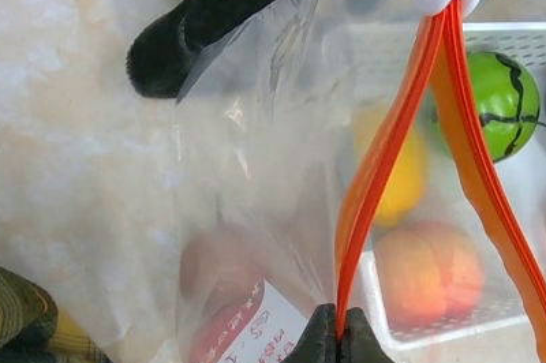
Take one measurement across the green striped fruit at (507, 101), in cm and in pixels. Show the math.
Real size ≈ 7.1 cm
Edge pixels: (493, 52), (521, 148)
Size in pixels = √((521 − 493)² + (148 − 52)²) = 100 px
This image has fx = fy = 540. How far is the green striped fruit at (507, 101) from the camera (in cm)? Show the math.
Depth = focal length × real size ÷ size in pixels = 540 × 7.1 ÷ 100 = 38.3 cm
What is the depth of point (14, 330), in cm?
24.5
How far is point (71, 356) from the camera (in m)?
0.300
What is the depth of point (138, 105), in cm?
37.1
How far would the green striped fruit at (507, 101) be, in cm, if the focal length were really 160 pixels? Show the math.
Depth = focal length × real size ÷ size in pixels = 160 × 7.1 ÷ 100 = 11.4 cm
